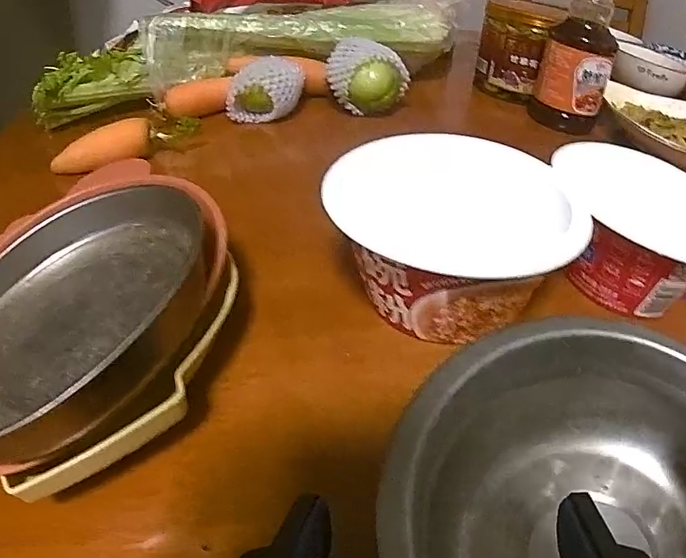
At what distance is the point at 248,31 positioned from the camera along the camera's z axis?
1.277 ft

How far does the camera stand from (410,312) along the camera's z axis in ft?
0.637

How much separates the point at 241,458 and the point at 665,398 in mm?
153

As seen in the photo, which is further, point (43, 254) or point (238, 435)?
point (43, 254)

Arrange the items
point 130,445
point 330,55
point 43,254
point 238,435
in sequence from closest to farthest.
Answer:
point 130,445 → point 238,435 → point 43,254 → point 330,55

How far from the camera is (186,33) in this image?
386 mm

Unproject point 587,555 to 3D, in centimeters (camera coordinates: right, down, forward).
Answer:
(4.7, 5.4, 7.8)

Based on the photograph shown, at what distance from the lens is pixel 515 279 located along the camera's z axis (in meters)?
0.157

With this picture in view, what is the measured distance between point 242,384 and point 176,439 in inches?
1.36

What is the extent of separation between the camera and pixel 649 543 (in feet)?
0.425

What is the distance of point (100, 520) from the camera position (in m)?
0.147

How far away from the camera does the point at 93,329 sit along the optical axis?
6.94 inches

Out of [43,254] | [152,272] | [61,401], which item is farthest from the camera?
[43,254]

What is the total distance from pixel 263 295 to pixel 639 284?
6.86 inches

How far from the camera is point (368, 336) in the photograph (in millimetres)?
209

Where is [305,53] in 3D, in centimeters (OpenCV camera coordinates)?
(-4.1, -20.0, 40.9)

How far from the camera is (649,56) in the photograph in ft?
1.729

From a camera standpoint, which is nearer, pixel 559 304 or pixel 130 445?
pixel 130 445

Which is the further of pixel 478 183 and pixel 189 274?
pixel 478 183

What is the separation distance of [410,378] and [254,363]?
0.208 ft

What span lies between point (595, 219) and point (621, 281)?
3.6 centimetres

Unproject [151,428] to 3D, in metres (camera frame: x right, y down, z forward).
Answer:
(-0.064, 0.045, 0.148)

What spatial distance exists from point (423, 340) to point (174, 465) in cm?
11.3
